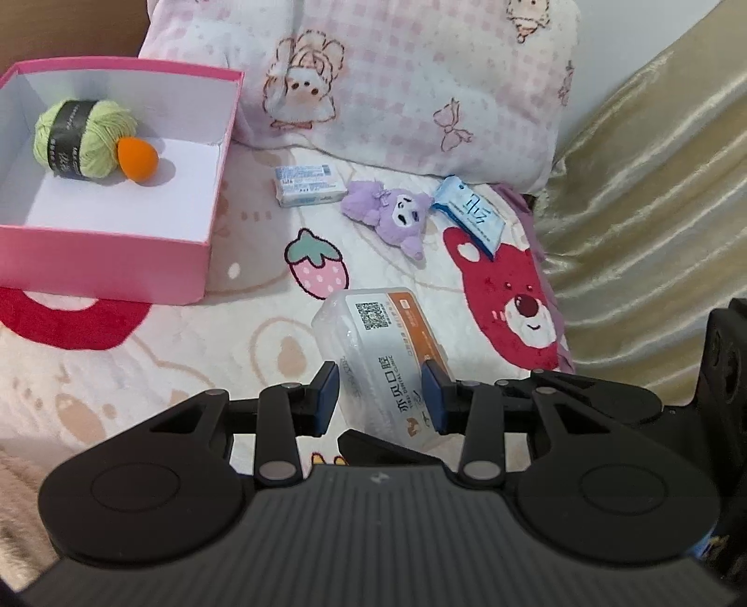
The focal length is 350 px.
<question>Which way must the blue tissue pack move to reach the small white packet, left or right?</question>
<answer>left</answer>
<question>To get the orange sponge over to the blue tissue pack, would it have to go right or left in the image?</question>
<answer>right</answer>
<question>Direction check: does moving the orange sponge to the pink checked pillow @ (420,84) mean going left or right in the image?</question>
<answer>right</answer>
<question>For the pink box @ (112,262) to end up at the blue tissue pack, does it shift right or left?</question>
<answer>right</answer>
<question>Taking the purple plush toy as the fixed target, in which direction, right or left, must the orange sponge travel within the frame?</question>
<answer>right</answer>
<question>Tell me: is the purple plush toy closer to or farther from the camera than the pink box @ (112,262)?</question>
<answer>farther</answer>
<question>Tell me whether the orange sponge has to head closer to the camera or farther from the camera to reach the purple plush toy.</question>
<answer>farther</answer>
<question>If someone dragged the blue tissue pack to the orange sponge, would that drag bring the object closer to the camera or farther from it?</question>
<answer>closer</answer>
